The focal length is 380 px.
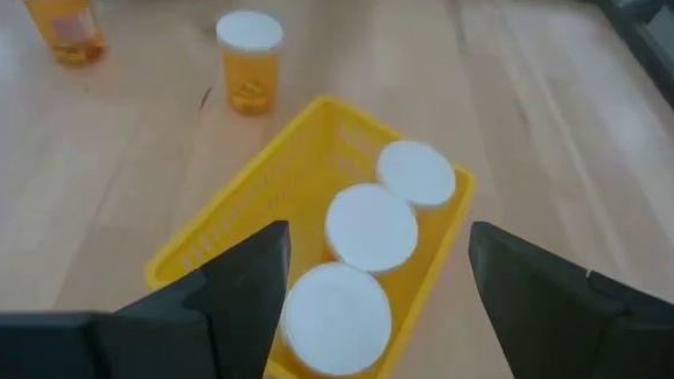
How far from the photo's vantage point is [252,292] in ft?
0.262

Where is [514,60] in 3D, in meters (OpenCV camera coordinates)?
(0.198, -0.144, 0.413)

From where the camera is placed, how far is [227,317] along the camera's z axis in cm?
6.9

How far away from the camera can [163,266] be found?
17.1 cm

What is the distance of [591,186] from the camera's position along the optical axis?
12.75 inches

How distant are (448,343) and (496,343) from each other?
33 millimetres

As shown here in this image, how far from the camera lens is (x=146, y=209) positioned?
0.797 ft

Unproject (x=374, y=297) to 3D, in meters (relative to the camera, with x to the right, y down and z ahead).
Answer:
(0.016, 0.046, 0.160)

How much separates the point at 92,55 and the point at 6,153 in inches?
4.08

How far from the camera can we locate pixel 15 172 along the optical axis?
0.798ft

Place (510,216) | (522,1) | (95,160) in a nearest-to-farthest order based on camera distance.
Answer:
(95,160) → (510,216) → (522,1)

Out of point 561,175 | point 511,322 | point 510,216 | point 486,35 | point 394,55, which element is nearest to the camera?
point 511,322

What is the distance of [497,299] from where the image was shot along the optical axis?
8.9 cm

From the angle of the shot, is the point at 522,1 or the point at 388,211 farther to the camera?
the point at 522,1

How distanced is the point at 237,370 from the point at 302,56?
0.324 metres

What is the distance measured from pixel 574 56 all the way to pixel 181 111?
17.35 inches

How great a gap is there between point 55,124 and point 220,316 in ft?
0.914

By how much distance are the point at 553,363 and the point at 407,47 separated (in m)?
0.372

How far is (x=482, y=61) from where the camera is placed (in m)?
0.401

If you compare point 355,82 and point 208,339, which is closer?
point 208,339

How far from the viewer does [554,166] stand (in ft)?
1.078

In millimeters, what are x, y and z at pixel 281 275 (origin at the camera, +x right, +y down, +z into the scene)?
(-15, 23, 101)
